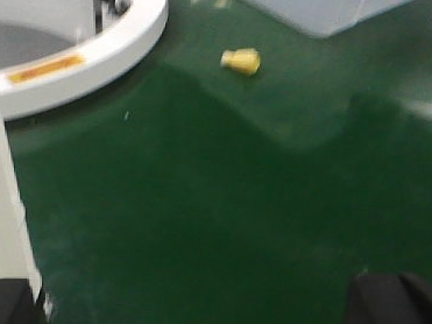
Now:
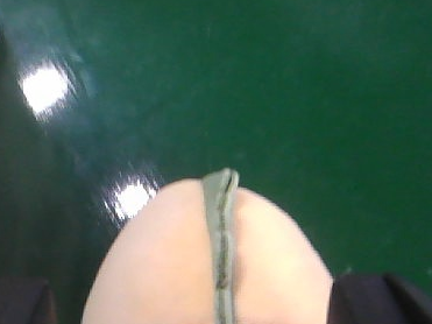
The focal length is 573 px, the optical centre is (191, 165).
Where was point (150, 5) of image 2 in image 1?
[137, 269]
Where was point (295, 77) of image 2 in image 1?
[226, 317]
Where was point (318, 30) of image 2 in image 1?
[242, 287]
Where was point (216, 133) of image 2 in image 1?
out of view
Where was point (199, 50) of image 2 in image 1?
[166, 298]
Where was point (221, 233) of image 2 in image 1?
out of view
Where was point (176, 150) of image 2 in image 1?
out of view
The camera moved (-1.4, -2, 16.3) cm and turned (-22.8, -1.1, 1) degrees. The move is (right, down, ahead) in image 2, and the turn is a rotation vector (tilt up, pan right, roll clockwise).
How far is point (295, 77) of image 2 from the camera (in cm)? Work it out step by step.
Same point in image 1: (226, 317)
Lens distortion: small
Without the rotation = (226, 317) rotated by (22.8, 1.1, -1) degrees = (237, 84)
Shift in x = 237 - 295 = -58 px
Pixels from centre = 237 - 191 = 46 px
Depth = (focal length * move right - pixels from centre * move ahead) / shift = (573 * (-1.4) - 46 * 16.3) / (-58) = (-802.2 - 749.8) / (-58) = -1552 / (-58) = 26.8 cm
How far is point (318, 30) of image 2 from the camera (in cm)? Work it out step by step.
Same point in image 1: (242, 287)
Lens distortion: small
Without the rotation = (242, 287) rotated by (22.8, 1.1, -1) degrees = (253, 55)
Shift in x = 253 - 318 = -65 px
Pixels from centre = 253 - 191 = 62 px
Depth = (focal length * move right - pixels from centre * move ahead) / shift = (573 * (-1.4) - 62 * 16.3) / (-65) = (-802.2 - 1010.6) / (-65) = -1812.8 / (-65) = 27.9 cm
